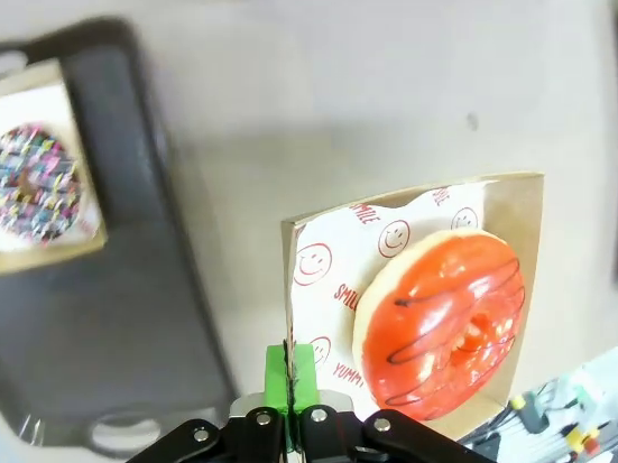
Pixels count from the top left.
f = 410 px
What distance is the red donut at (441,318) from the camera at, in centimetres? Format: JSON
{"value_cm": 15.1}
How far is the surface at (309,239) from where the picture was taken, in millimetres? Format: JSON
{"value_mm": 146}
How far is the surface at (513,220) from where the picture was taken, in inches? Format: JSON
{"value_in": 6.9}
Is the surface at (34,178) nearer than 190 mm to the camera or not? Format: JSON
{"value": false}
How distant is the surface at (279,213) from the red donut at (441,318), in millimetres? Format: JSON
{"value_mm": 198}
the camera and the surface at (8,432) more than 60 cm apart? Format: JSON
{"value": false}
